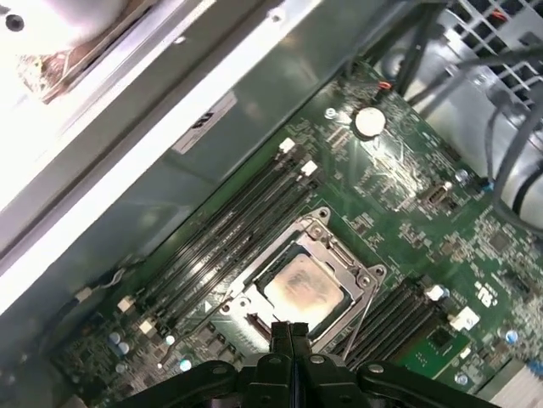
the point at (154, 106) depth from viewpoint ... 3.4 inches
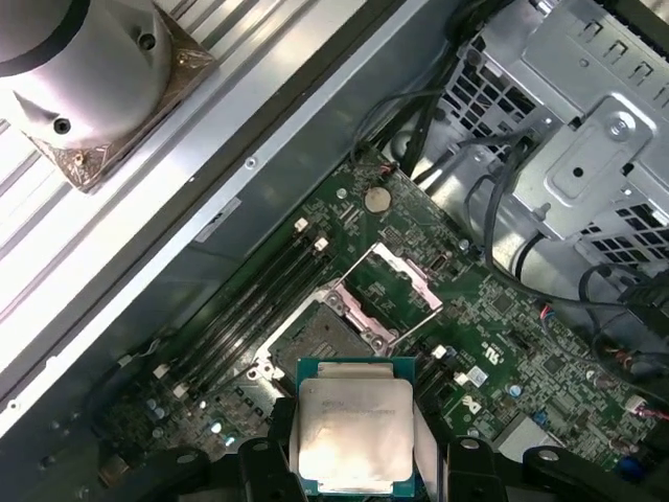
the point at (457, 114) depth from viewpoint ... 12.7 inches
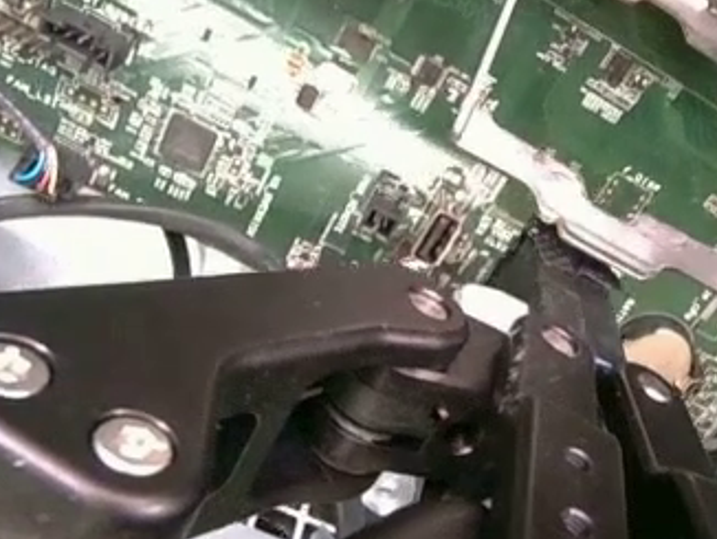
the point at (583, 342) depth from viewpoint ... 5.2 inches
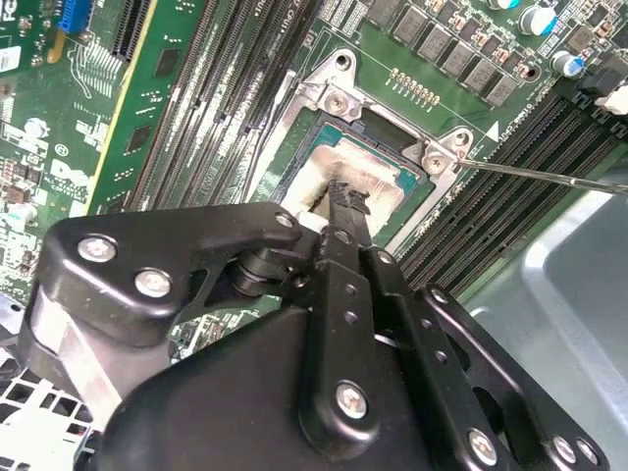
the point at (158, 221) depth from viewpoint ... 3.3 inches
